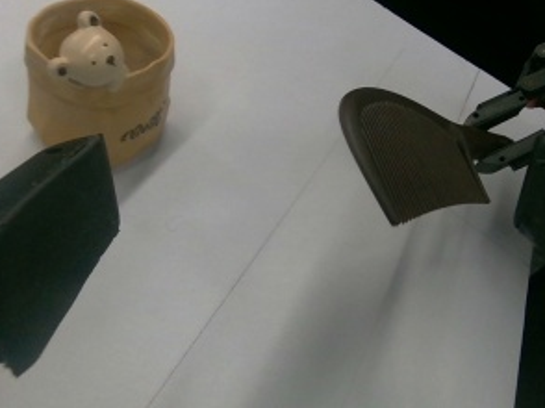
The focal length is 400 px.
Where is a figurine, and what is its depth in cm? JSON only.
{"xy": [89, 65], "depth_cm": 18.4}
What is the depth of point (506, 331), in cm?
30.2
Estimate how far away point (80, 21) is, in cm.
18.4
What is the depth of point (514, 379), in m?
0.281
